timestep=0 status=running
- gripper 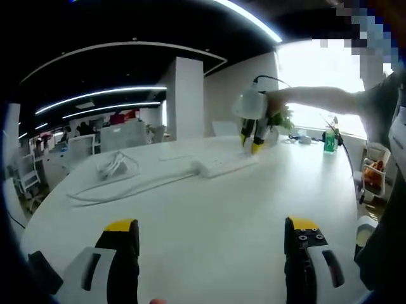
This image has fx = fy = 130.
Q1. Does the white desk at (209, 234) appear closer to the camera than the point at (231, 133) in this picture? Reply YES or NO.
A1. YES

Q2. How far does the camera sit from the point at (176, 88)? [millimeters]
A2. 2428 mm

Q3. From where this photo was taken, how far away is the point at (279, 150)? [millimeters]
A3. 548 mm

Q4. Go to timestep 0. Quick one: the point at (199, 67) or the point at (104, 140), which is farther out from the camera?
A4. the point at (199, 67)

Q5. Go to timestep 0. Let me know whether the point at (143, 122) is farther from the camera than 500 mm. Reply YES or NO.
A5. YES

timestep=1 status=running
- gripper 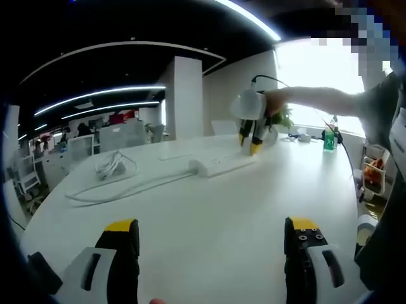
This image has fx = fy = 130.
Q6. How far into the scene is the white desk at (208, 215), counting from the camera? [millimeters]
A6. 164 mm

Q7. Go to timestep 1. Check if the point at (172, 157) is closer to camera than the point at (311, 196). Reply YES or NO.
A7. NO

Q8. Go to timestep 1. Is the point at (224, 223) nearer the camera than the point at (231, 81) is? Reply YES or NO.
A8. YES

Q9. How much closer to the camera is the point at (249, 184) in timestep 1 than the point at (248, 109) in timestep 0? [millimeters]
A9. 58 mm

